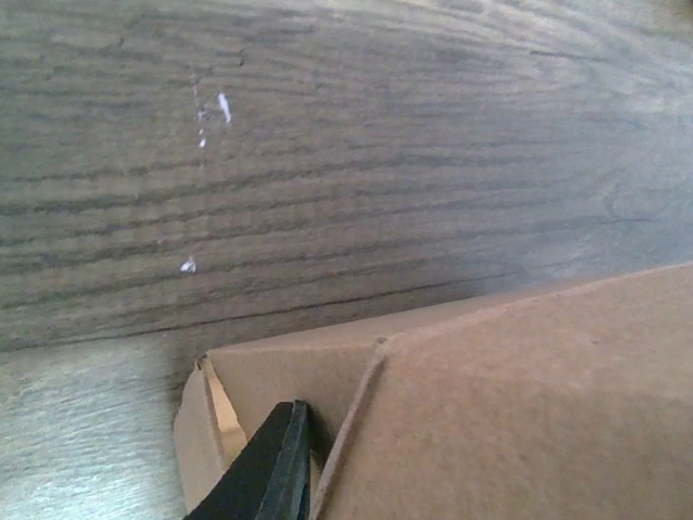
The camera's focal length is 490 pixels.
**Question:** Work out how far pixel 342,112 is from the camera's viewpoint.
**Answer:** 0.217 meters

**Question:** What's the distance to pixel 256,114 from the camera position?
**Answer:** 0.198 meters

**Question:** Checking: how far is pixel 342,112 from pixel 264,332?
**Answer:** 0.102 meters

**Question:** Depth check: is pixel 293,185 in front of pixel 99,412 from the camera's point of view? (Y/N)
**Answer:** N

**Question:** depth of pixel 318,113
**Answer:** 0.212 meters

